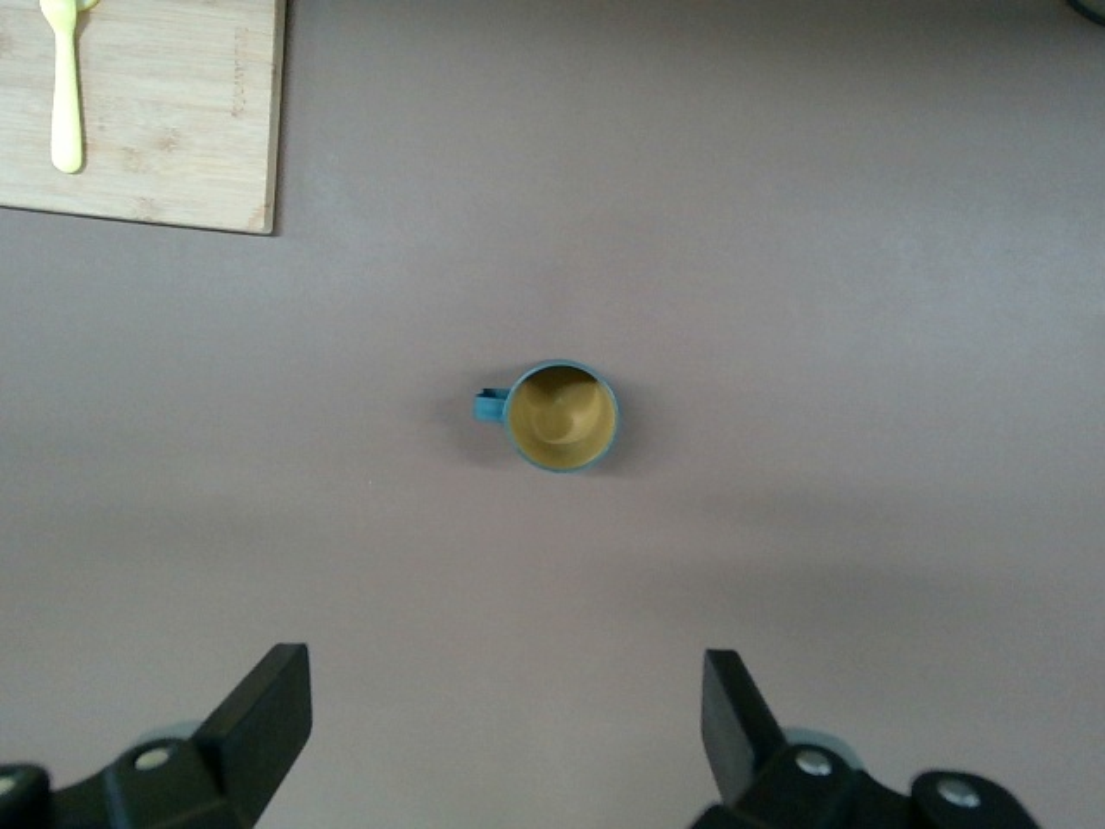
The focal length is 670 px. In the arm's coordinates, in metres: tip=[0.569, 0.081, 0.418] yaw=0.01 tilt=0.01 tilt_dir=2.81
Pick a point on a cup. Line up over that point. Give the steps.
Cup: pixel (558, 413)
Spot straight below the gripper: (546, 432)
Gap right in the picture ~ 0.011 m
Gap up in the picture ~ 0.017 m
Picture right, in the arm's axes = (cos(yaw), sin(yaw)) = (cos(0.01), sin(0.01)) = (1.000, 0.010)
Picture up, in the arm's axes = (-sin(yaw), cos(yaw)) = (-0.010, 1.000)
Move = gap right * picture right + gap up * picture up = 0.011 * (1.000, 0.010) + 0.017 * (-0.010, 1.000) = (0.011, 0.017) m
Goal = tip + move = (0.569, 0.081) + (0.011, 0.017) = (0.580, 0.098) m
Length of the move = sqrt(0.011**2 + 0.017**2) = 0.02025 m
Lined up before the move (within 0.02 m)? 0.02025 >= 0.02, so no
